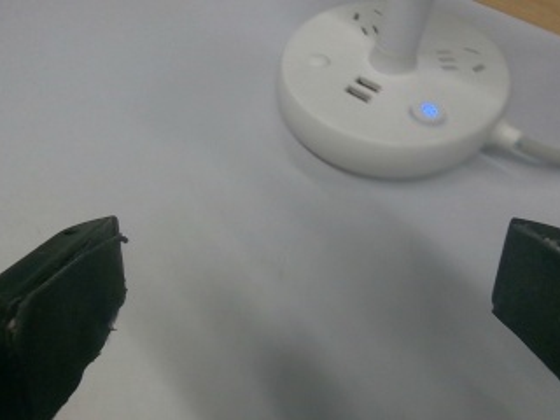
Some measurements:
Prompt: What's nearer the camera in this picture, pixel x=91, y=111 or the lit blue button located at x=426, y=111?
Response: lit blue button located at x=426, y=111

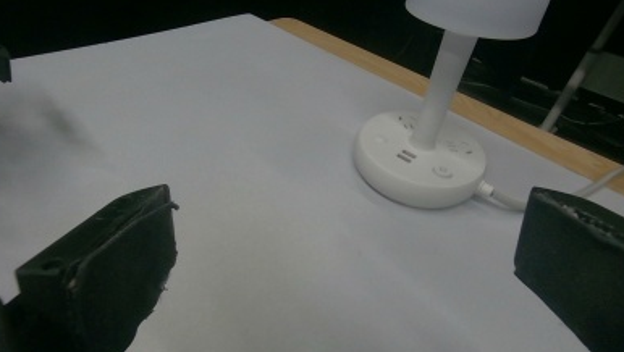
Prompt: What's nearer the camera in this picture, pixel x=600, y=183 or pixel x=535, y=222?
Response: pixel x=535, y=222

